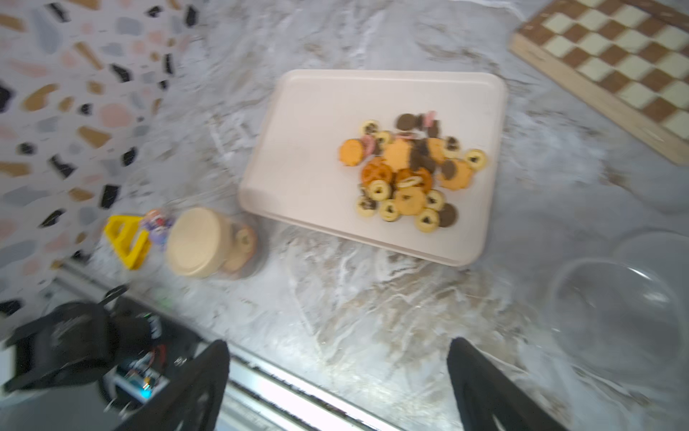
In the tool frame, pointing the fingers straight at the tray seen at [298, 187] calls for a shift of 72 mm left and 54 mm down.
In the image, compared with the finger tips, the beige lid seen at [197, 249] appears higher.
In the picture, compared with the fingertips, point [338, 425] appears lower.
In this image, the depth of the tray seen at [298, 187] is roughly 399 mm.
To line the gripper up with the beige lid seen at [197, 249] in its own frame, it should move 173 mm left and 77 mm down.
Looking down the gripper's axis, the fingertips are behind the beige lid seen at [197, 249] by 178 mm.
